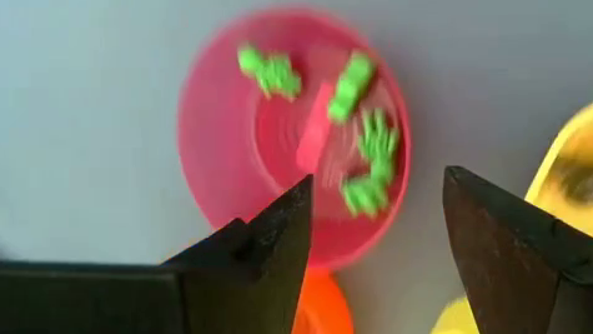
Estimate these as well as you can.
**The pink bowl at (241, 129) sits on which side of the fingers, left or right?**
Left.

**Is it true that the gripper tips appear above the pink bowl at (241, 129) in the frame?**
No.

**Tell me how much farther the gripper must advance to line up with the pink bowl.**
0.117 m.

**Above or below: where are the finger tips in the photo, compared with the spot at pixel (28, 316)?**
Above.

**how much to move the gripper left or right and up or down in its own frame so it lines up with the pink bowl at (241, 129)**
Left by 0.062 m / down by 0.030 m.

